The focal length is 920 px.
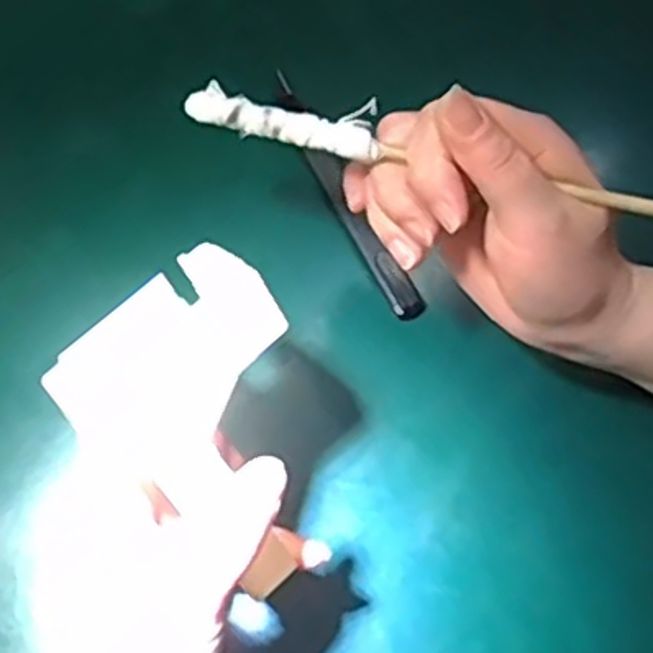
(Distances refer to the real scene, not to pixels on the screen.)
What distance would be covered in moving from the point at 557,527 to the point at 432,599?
0.062 metres

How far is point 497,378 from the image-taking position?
17.63 inches

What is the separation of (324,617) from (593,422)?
14.5 cm

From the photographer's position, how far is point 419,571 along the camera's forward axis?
417mm

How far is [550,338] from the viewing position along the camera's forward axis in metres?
0.386

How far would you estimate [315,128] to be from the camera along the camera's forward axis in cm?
35.1

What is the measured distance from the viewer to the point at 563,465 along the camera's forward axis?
436mm

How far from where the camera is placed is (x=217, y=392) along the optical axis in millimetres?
324

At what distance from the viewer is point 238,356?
0.327 meters

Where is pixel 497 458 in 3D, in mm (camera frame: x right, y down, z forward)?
(73, 56, 438)

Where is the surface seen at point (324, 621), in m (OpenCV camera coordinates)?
(-0.003, 0.119, 0.408)

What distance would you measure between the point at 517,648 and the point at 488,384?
4.28 inches

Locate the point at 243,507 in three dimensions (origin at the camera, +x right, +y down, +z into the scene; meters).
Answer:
(-0.029, 0.060, 0.322)

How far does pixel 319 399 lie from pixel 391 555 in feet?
0.239

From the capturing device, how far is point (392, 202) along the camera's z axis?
359 millimetres

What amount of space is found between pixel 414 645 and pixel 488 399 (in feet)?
0.361

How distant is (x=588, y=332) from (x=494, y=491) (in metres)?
0.093

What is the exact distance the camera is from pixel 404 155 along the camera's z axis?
0.353 m
